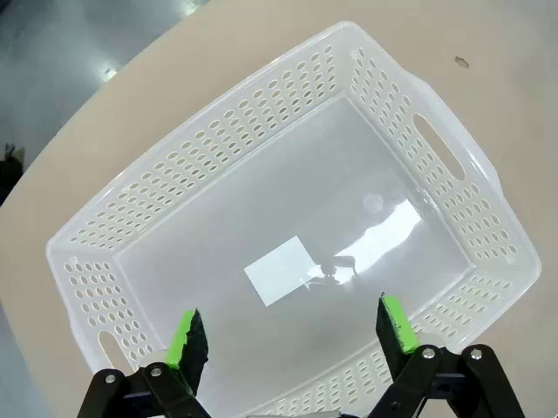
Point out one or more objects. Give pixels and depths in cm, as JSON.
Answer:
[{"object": "basket", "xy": [262, 114], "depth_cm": 22.3}]

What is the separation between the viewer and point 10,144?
1.435m

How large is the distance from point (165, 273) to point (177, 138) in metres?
0.124

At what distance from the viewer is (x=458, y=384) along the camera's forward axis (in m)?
0.081

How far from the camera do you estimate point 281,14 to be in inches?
10.84

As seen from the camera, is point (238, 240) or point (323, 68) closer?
point (323, 68)

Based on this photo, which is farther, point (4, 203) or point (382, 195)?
point (4, 203)

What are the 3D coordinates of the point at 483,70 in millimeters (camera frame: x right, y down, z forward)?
(197, -137, 237)

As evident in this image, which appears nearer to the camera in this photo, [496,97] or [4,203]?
[496,97]

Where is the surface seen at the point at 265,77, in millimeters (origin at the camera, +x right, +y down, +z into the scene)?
(-8, -87, 188)

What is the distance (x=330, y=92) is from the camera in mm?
247

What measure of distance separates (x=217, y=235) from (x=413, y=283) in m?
0.161

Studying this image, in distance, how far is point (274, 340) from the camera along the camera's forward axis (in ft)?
0.773

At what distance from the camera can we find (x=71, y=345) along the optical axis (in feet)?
0.862

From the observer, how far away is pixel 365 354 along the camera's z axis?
221mm

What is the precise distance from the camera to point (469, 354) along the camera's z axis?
0.082m

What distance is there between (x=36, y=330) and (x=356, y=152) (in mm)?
393

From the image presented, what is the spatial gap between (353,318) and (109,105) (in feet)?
1.032
